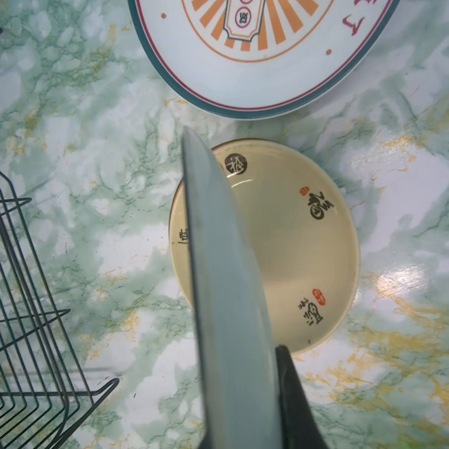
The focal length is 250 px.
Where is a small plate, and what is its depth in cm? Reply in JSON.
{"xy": [293, 208], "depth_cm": 18.4}
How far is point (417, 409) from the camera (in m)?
0.208
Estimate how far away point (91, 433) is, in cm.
34.6
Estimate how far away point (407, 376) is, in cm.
20.6
